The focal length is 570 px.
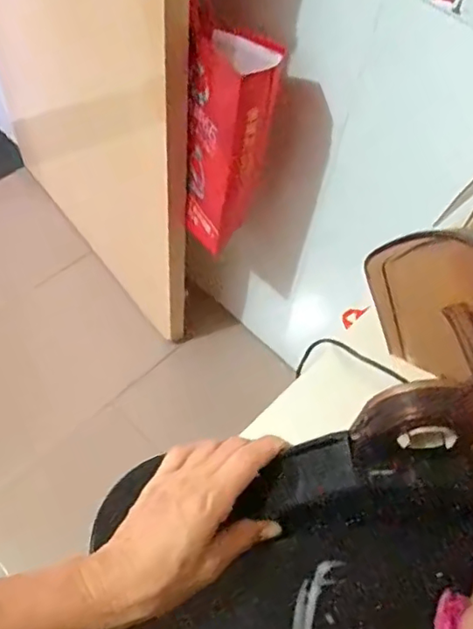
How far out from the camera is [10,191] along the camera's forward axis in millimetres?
1591

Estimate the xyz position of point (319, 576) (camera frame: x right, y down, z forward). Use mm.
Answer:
(56, 177, 374)

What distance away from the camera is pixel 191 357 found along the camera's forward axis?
138.4 cm

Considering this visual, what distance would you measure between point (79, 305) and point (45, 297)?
100mm

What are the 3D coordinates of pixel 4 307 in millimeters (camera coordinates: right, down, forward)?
(-620, -17, 1503)

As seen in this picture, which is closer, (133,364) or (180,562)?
(180,562)

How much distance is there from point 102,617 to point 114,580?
0.065ft

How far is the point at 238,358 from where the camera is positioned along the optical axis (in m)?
1.415

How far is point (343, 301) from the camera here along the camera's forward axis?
1372mm

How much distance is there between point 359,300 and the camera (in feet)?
4.451

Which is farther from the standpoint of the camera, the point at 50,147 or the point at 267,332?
the point at 50,147

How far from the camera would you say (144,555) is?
327 mm

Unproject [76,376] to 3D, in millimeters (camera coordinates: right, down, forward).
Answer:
(-396, 154, 1387)

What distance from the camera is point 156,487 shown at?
36.8 cm

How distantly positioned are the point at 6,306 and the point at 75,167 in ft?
2.043

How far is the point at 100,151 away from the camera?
1897 millimetres

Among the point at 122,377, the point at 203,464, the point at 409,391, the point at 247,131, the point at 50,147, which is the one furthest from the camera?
the point at 50,147

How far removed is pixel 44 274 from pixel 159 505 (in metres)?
1.282

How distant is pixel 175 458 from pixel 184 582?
83 mm

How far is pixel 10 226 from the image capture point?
157.0 centimetres

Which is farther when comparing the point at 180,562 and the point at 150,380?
the point at 150,380

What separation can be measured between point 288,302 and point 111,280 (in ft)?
1.564

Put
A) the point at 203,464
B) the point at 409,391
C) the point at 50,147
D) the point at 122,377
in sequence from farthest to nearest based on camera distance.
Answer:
1. the point at 50,147
2. the point at 122,377
3. the point at 203,464
4. the point at 409,391
